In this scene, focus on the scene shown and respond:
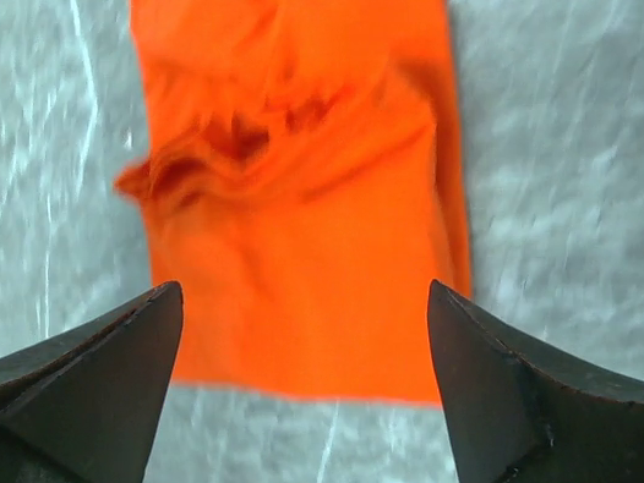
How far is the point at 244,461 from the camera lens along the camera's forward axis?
342 mm

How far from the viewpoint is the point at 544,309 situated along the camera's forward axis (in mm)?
241

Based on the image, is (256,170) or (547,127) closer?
(547,127)

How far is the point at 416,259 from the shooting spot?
23.7cm

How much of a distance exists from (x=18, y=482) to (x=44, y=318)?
415mm

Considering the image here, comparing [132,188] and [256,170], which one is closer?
[256,170]

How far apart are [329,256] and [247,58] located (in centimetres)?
12.2

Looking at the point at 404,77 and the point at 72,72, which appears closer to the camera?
the point at 404,77

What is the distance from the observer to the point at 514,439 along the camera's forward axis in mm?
82

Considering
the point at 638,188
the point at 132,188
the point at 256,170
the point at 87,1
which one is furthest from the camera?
the point at 87,1

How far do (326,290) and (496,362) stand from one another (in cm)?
18.4

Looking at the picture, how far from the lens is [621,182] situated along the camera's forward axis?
0.219m

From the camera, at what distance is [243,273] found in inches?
11.69

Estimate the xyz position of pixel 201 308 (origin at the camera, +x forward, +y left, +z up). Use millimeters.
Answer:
(318, 80, -44)

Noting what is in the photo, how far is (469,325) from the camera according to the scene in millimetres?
106

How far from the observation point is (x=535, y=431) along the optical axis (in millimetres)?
73

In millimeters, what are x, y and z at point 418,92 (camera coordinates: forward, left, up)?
(222, -45, 69)

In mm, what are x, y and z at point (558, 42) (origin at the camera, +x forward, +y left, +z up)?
(223, -111, 94)

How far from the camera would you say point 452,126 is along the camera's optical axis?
0.242 m

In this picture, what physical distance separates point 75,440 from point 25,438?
0.015 m

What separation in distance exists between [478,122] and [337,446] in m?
0.212

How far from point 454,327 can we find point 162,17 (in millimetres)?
265

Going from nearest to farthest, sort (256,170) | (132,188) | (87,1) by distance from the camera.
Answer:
(256,170)
(132,188)
(87,1)
